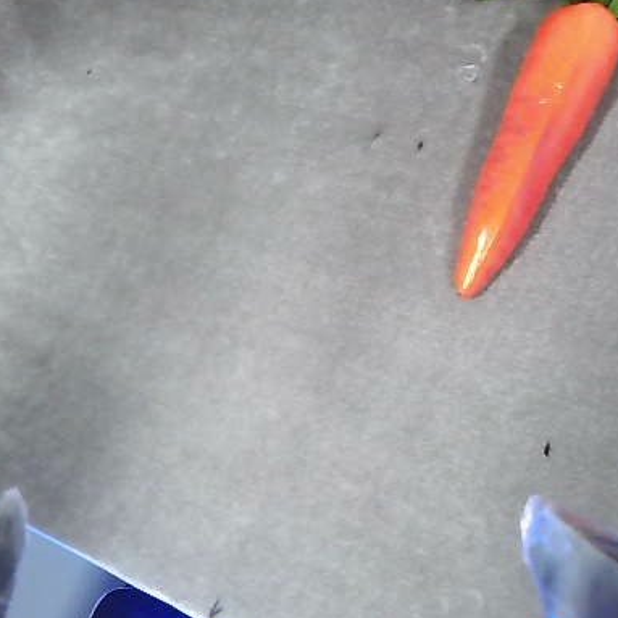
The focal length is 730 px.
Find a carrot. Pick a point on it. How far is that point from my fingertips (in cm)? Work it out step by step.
Where the fingertips would meet: pixel (280, 517), depth ≈ 13.4 cm
Carrot: pixel (538, 139), depth ≈ 32.2 cm
Forward = object depth − fingertip depth = 32.2 − 13.4 = 18.8 cm
Right of the fingertips ≈ 11.4 cm
Down from the fingertips ≈ -13.1 cm
Total distance = √(forward² + right² + down²) = √(18.8² + 11.4² + (-13.1)²) = 25.6 cm
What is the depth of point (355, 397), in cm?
34.2
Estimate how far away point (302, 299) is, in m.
0.363
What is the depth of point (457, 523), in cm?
31.4
